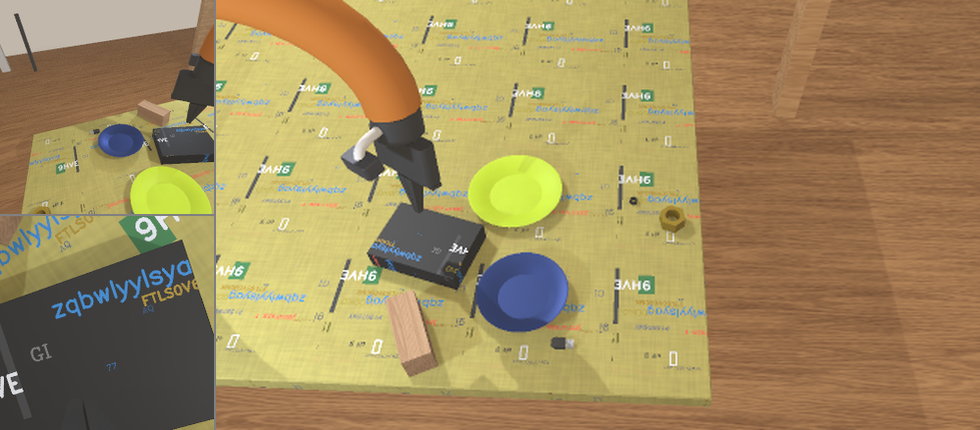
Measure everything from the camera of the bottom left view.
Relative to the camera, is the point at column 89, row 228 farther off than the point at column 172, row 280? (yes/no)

yes

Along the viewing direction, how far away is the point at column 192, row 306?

roughly 19.9 centimetres

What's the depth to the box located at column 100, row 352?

roughly 19.9 centimetres

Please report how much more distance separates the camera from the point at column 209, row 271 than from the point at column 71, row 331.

roughly 3.6 centimetres

